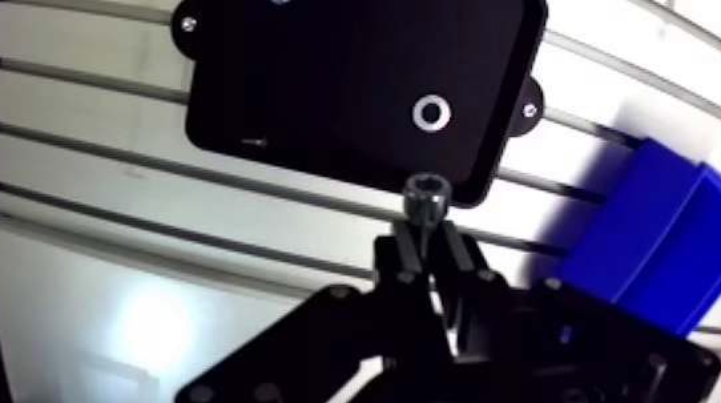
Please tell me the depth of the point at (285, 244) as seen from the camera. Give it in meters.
approximately 0.359 m
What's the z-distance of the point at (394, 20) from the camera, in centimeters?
approximately 29.3 cm
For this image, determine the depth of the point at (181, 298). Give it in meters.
approximately 0.362 m
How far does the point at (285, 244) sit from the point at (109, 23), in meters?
approximately 0.195 m
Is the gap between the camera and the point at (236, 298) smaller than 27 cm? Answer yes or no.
no
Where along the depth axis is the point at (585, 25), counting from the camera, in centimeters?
approximately 30.3 cm
